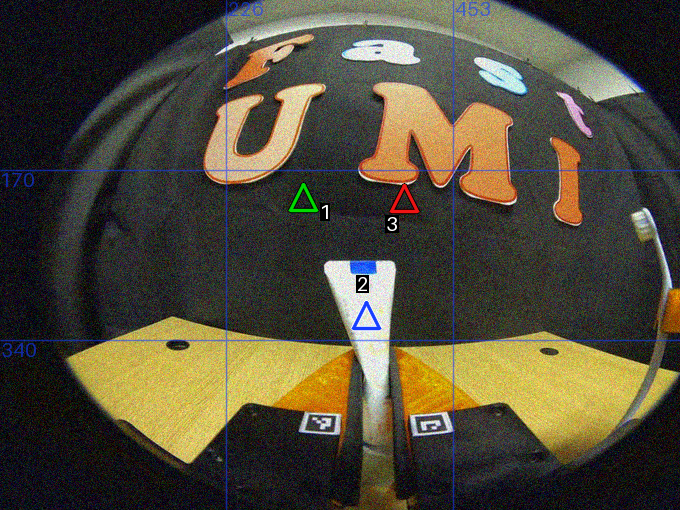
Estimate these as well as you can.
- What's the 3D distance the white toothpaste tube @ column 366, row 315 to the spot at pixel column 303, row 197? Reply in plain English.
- Estimated: 36.4 cm.
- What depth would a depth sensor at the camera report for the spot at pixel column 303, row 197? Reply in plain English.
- I'd estimate 43.1 cm.
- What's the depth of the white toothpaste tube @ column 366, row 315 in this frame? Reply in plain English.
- Looks like 12.0 cm.
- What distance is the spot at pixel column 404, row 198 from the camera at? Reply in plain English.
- I'd estimate 41.6 cm.
